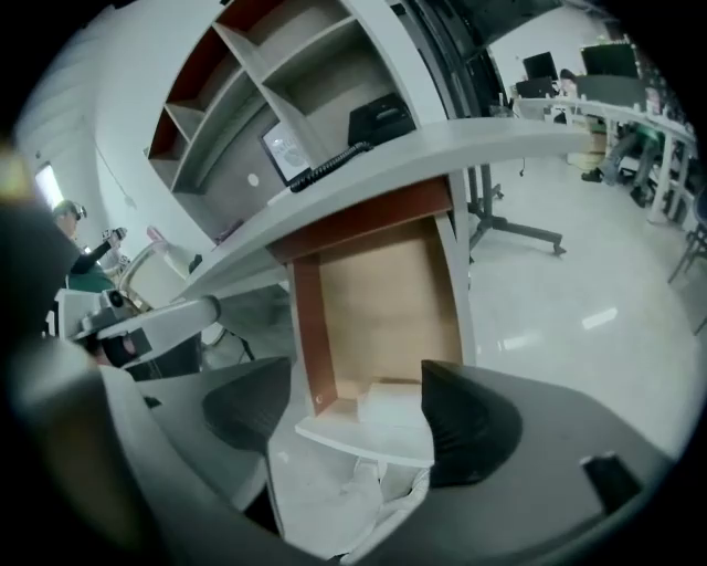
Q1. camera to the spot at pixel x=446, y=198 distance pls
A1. Depth: 11.3 cm.

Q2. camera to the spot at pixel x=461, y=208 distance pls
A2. Depth: 12.1 cm.

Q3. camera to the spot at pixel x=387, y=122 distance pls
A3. Depth: 22.1 cm.

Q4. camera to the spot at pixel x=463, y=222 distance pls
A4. Depth: 13.0 cm.

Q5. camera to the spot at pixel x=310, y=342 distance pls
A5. Depth: 21.6 cm.

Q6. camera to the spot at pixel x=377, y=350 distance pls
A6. Depth: 21.5 cm.

